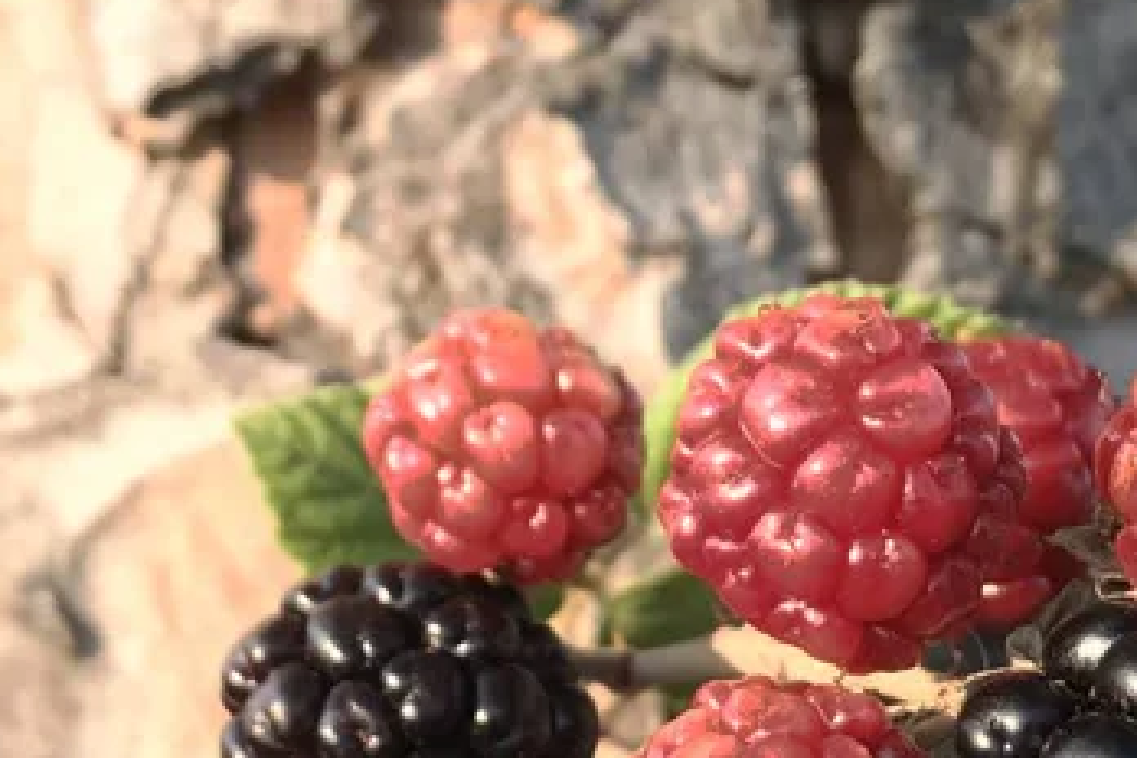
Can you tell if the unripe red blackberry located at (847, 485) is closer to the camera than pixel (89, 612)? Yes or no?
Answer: yes
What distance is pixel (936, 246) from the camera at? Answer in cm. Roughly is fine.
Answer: 16 cm
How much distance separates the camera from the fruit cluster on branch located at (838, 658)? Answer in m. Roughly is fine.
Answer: 0.11 m
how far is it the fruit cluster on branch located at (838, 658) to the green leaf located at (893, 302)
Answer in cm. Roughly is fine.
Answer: 3 cm
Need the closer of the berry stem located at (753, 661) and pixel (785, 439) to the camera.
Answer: pixel (785, 439)
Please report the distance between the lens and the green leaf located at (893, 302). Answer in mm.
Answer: 135 mm
